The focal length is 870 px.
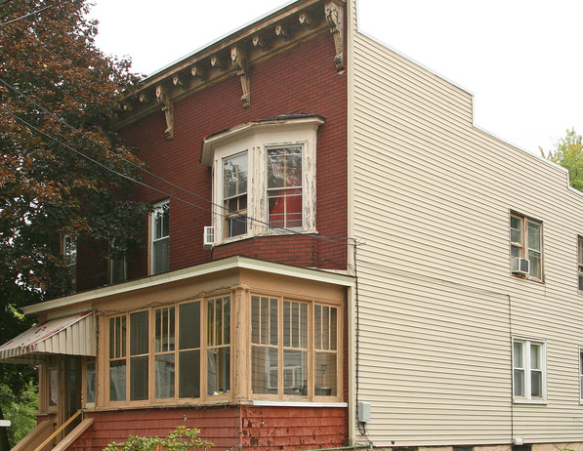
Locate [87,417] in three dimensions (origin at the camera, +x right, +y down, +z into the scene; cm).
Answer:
(-430, 405, 1838)

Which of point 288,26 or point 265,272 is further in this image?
point 288,26

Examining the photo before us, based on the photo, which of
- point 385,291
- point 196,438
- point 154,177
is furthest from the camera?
point 154,177

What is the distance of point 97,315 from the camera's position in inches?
724

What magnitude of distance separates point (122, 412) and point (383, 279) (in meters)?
5.83

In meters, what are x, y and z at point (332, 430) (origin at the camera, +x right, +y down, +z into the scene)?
(0.77, 3.86, 16.17)

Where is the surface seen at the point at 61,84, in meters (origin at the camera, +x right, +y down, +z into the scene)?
(-5.30, -3.25, 20.33)

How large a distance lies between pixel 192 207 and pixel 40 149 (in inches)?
143

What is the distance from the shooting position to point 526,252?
2195cm

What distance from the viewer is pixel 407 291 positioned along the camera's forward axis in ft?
59.0

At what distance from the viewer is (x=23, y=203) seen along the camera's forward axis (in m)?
20.1

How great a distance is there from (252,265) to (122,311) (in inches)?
165

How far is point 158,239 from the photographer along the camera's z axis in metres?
21.8

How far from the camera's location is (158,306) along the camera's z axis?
1689 cm

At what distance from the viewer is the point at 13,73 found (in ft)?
63.9

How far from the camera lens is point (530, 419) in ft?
69.9

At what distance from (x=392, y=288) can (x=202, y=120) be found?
635cm

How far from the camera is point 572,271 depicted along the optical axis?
23652mm

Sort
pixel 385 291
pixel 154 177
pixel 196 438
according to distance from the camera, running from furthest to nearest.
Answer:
pixel 154 177, pixel 385 291, pixel 196 438

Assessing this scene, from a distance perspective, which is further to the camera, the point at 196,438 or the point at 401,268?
the point at 401,268

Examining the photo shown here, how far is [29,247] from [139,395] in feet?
18.0

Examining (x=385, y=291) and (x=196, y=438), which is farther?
(x=385, y=291)

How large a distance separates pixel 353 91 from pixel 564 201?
9238 mm
